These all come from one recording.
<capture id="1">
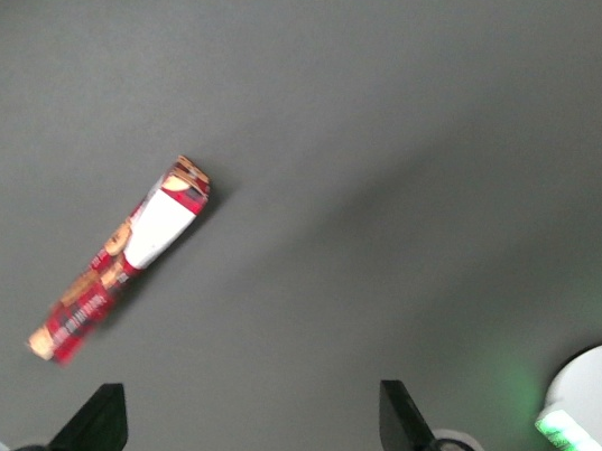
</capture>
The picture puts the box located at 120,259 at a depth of 42 centimeters.
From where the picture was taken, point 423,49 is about 46 centimeters away.
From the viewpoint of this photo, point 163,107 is 44 centimeters away.
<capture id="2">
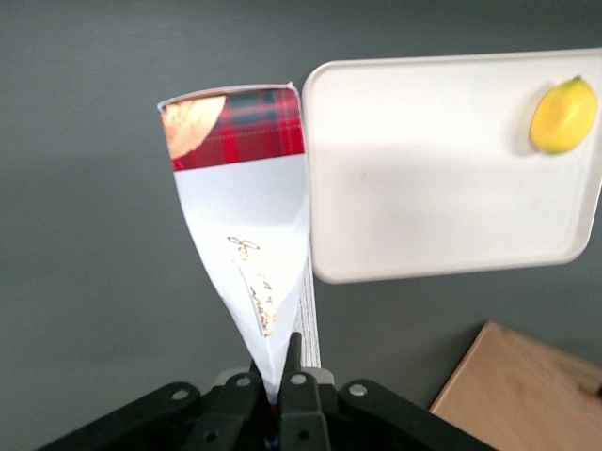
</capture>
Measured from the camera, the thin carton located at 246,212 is 12 centimeters away.
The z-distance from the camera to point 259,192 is 12 centimeters.
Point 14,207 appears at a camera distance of 41 centimeters.
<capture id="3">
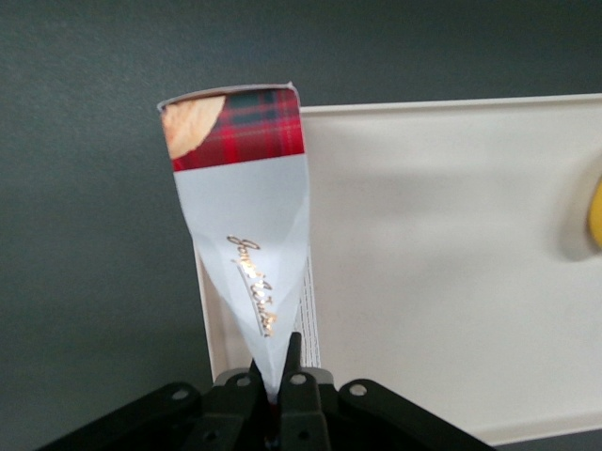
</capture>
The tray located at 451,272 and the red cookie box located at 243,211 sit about 19 centimeters from each other.
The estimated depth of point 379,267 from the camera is 25 centimeters.
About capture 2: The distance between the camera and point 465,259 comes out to 48 centimeters.
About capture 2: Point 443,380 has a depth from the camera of 55 centimeters.
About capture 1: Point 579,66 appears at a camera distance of 49 centimeters.
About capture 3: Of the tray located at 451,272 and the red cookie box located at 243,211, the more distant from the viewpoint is the tray.
